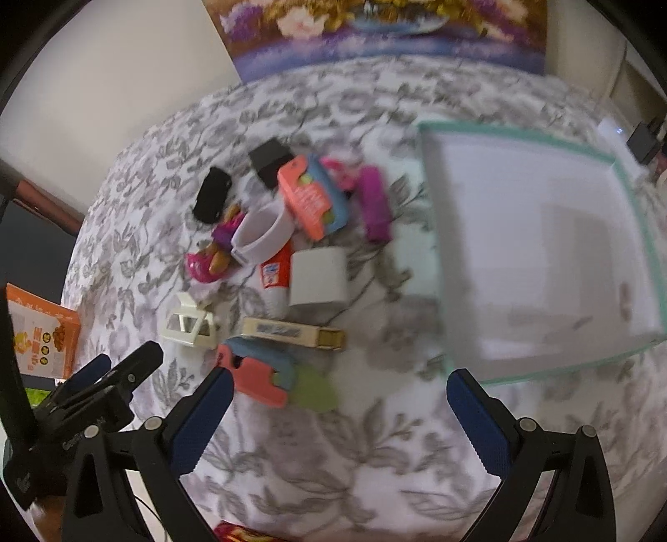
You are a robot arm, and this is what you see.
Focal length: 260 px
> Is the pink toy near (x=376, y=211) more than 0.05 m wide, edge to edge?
no
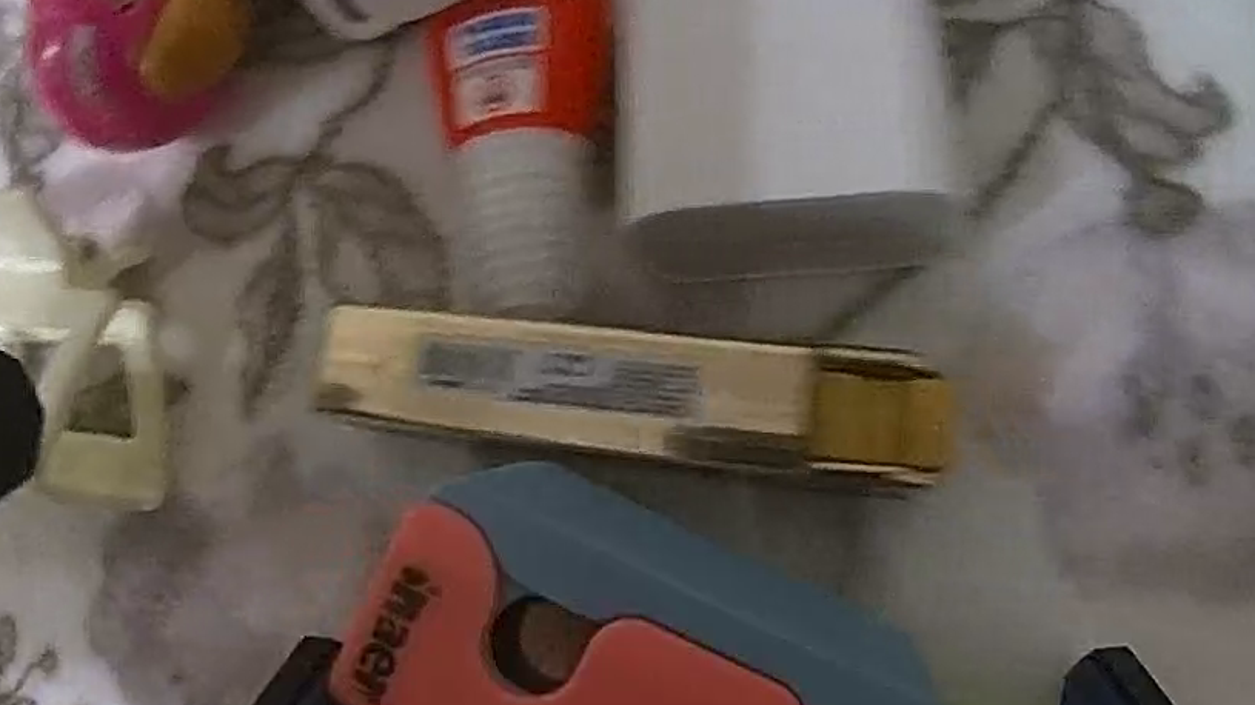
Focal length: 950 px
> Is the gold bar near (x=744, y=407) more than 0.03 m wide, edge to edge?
no
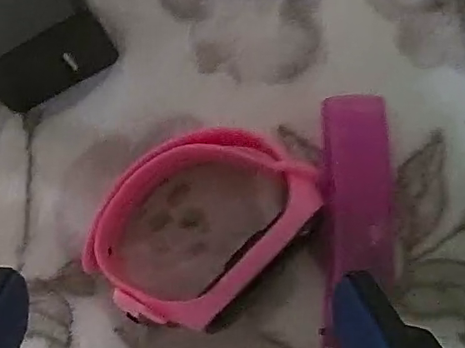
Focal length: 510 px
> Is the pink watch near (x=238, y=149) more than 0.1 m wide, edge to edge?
no
